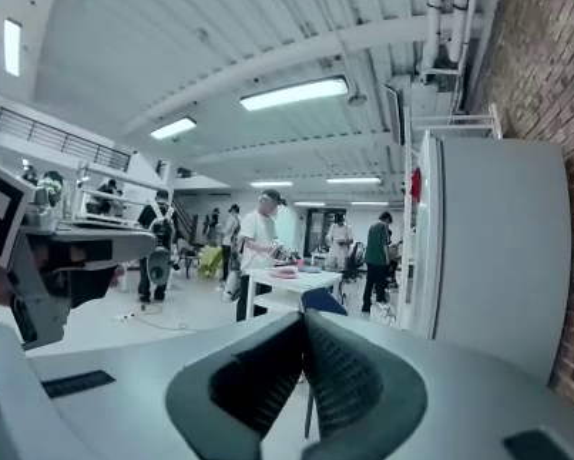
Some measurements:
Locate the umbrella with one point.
not in frame
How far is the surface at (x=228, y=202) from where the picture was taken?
approximately 4.49 m
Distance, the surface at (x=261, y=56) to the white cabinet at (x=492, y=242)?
approximately 2.54 m
